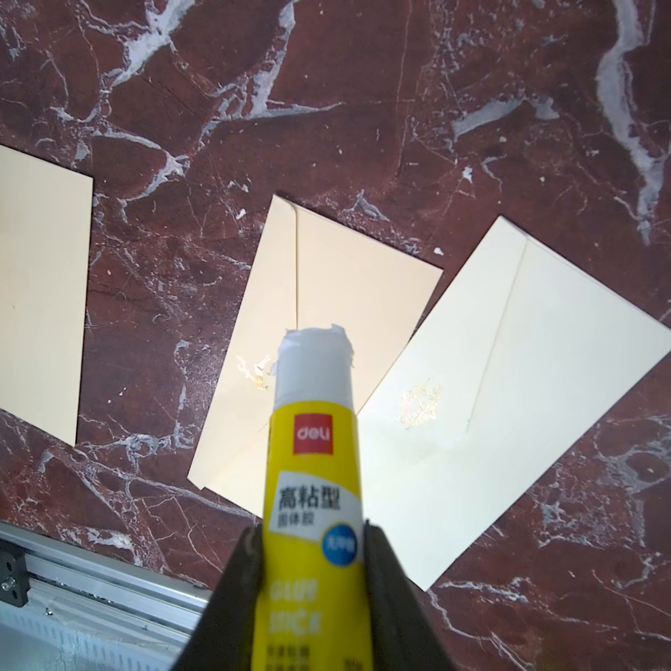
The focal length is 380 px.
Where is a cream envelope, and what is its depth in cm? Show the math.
Position in the image: (529, 348)
Edges: (419, 329), (551, 464)
Apparent size = √((551 − 419)² + (464 − 329)²) = 189 px
Actual size ≈ 11.2 cm
Depth = focal length × actual size / apparent size = 380 × 11.2 / 189 = 22.5 cm
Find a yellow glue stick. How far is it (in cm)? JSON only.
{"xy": [313, 611], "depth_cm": 7.0}
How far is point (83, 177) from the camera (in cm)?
26.8
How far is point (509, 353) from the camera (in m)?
0.221
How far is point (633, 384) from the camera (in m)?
0.208
